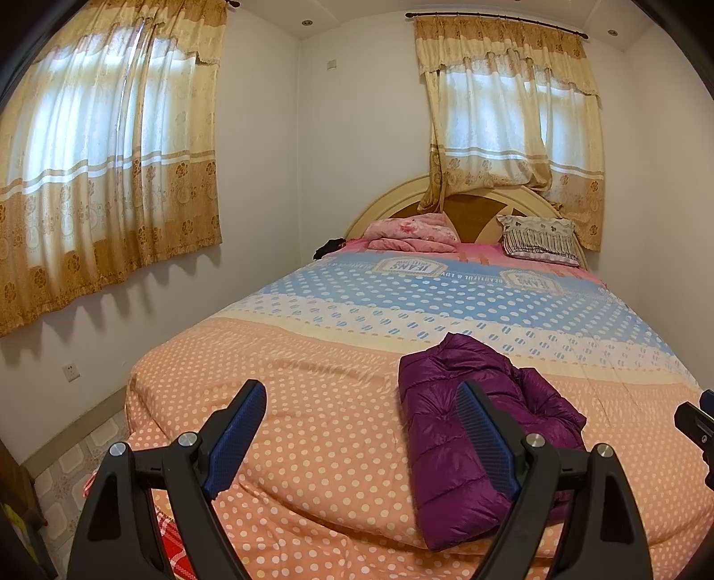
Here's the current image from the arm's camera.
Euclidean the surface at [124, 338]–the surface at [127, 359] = 11.7 cm
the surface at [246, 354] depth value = 57.3 cm
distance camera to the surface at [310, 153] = 208.3 cm
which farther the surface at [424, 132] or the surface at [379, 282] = the surface at [424, 132]
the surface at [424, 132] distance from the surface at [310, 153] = 98.3 cm
